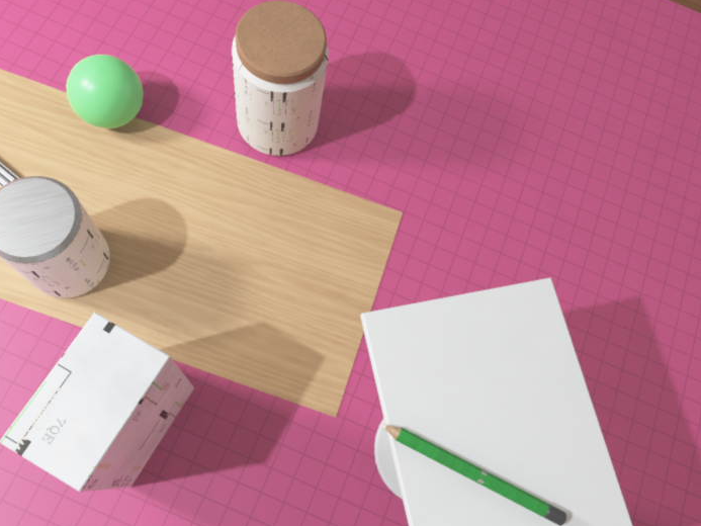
Can you tell if the jar at (279, 76) is closer to the camera than the pencil at (477, 474)?

No.

Can you tell if the spot at pixel (12, 452) is closer to the camera than the spot at pixel (117, 396)?

No.

Can you tell if the spot at pixel (87, 227) is closer to the camera than the spot at pixel (336, 106)?

Yes.

Given 20 centimetres, is the ball at (104, 91) nearer the camera than that?

No.

What depth would a depth sensor at the camera report for the spot at pixel (72, 104)? (in cm)

60.1 centimetres.

What's the distance to the spot at pixel (304, 13) from the camera position? (in cm)

55.0 centimetres.

Any idea how far the jar at (279, 76) is from the pencil at (477, 474)? (in cm)

34.5 centimetres.

Give me the range from the camera to the spot at pixel (278, 353). (in cm)

59.6 centimetres.

